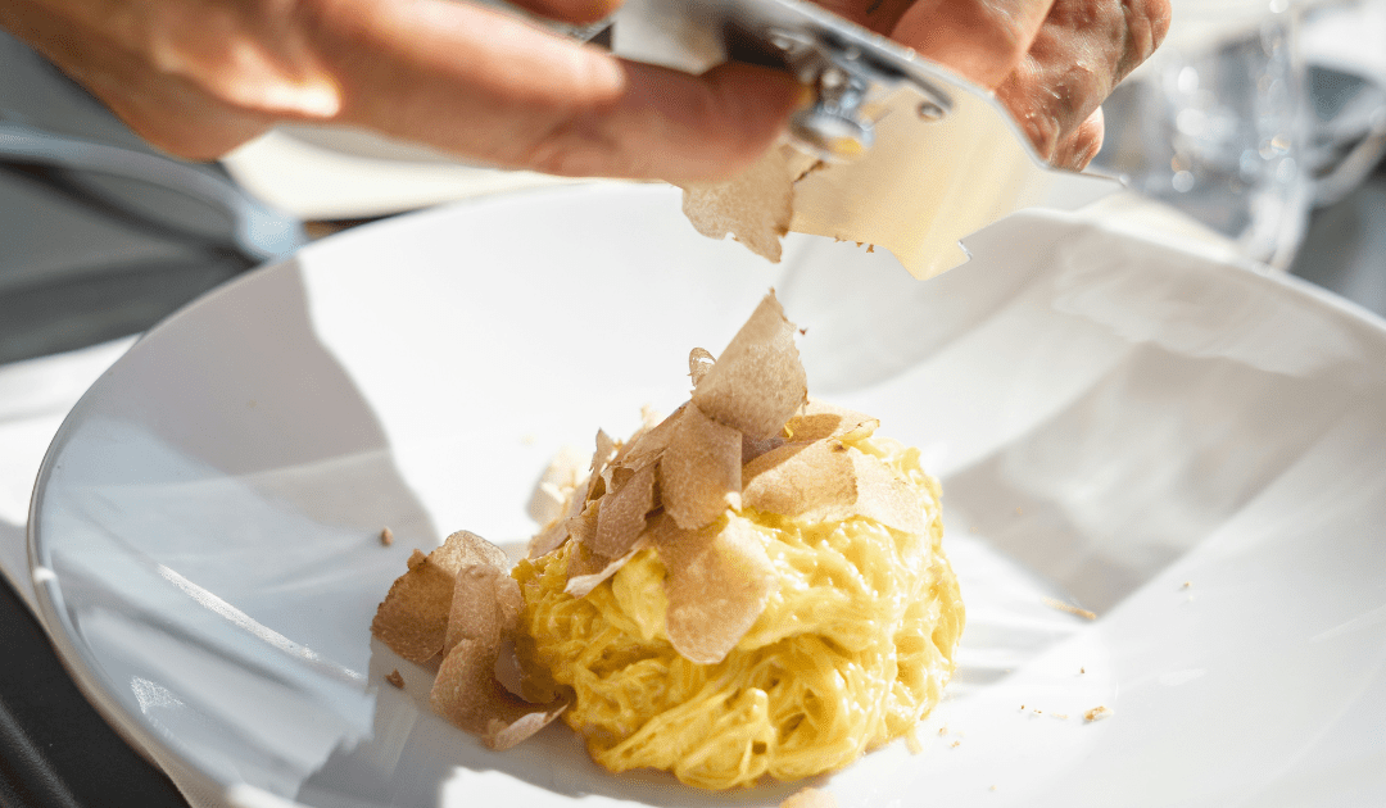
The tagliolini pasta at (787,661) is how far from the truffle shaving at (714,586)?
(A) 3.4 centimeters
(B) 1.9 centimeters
A
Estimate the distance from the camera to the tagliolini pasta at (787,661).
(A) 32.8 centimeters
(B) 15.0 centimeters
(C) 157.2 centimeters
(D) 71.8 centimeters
A
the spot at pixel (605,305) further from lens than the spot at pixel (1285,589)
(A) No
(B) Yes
B
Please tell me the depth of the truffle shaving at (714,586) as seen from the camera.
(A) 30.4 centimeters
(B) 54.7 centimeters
A
